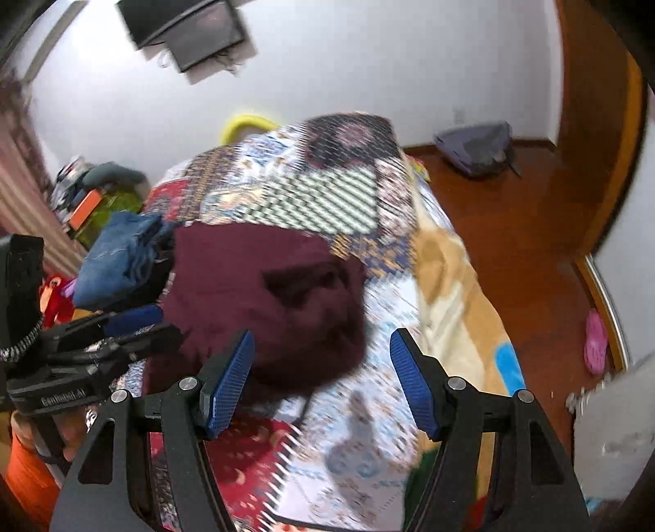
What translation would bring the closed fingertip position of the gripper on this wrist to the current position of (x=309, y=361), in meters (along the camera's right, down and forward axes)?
(-0.009, 0.039, 0.075)

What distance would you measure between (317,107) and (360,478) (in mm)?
1465

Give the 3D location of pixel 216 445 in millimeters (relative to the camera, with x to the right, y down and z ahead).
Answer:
(-95, 160, 178)

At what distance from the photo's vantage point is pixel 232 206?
1.828ft

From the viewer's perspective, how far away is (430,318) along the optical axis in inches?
10.04

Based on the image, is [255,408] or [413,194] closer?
[255,408]

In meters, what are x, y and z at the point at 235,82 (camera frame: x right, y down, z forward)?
(-0.443, -0.996, 1.008)

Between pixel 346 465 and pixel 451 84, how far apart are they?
1627mm

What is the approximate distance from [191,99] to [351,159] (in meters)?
1.165

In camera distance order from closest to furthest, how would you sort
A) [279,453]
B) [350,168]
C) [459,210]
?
[279,453] → [350,168] → [459,210]

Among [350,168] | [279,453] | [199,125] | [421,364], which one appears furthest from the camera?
[199,125]

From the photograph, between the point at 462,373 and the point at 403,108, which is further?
the point at 403,108

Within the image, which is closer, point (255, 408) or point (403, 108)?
point (255, 408)

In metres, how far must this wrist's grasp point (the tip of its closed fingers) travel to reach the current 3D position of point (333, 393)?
0.096

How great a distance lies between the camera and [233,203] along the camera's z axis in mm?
560

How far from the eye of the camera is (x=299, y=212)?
1.570 ft

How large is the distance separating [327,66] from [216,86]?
1.963 feet

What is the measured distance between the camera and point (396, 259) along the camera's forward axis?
0.311 m

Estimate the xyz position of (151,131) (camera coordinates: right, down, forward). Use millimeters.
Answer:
(-1051, -870, 1143)

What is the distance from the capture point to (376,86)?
3.485 feet

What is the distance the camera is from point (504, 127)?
921 millimetres

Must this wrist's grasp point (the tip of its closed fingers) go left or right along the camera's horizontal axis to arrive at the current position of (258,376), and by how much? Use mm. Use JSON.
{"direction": "left", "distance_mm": 56}

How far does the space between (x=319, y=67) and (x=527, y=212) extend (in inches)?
49.45

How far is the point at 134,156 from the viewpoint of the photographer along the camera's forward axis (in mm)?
1247

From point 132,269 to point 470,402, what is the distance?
1.599 feet

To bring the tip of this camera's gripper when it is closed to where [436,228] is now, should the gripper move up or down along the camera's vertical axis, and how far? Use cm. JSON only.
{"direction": "up", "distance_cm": 9.7}

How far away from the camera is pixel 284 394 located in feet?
0.683
